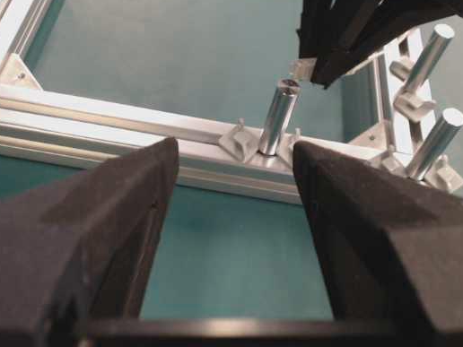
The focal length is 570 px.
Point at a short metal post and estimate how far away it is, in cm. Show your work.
Pixel: (287, 91)
Opposite edges: (267, 113), (289, 120)
Size in the image = √((289 − 267)² + (120 − 113)²) = 23 px
Physical size ≈ 1.2 cm
Depth = focal length × physical size ÷ size in the image = 570 × 1.2 ÷ 23 = 29.7 cm
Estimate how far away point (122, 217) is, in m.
0.095
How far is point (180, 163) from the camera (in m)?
0.327
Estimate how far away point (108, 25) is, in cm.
42.1
